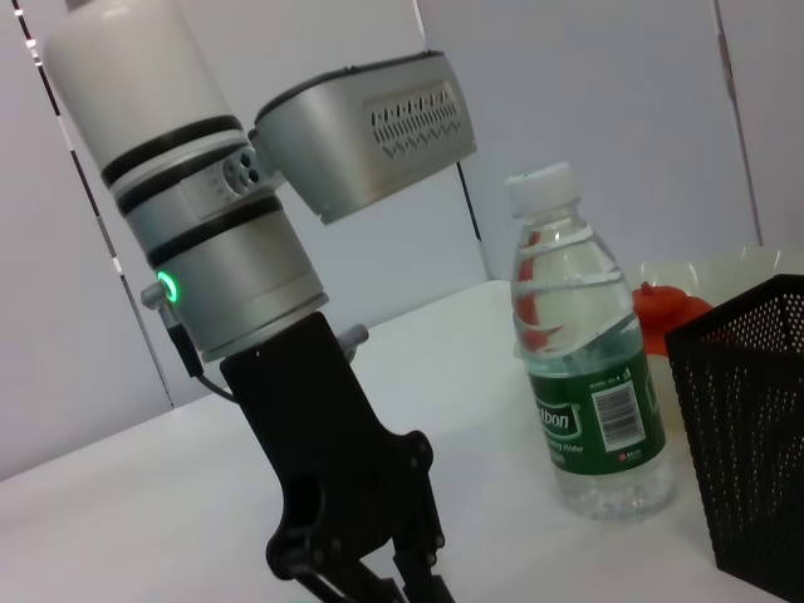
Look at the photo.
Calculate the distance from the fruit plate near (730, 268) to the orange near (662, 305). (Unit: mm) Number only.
117
